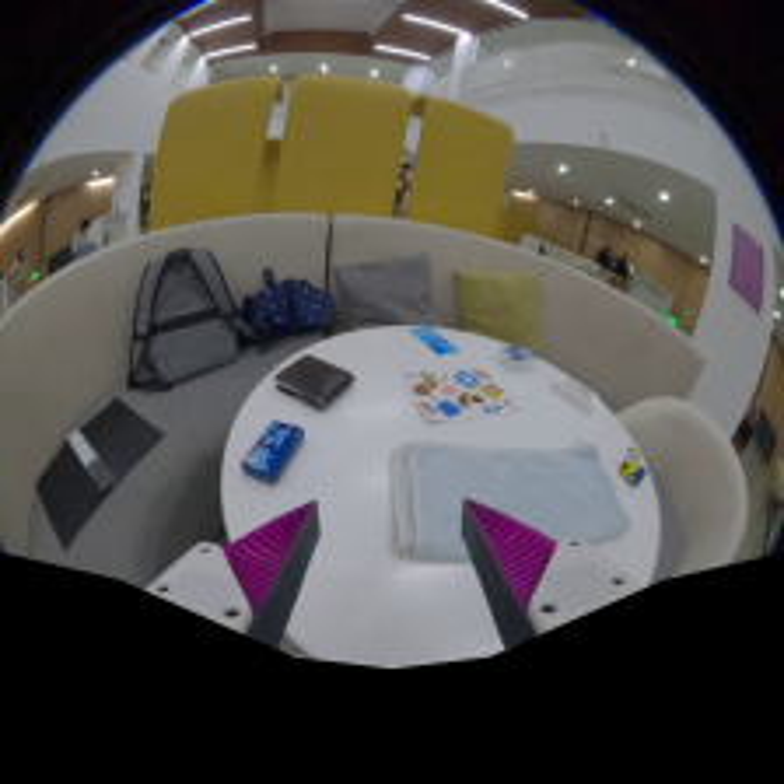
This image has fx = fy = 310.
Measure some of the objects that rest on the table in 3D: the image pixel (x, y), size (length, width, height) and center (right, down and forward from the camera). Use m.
- blue tissue pack: [278, 446], [0.092, 0.053, 0.023], [-0.161, 0.083, 0.392] m

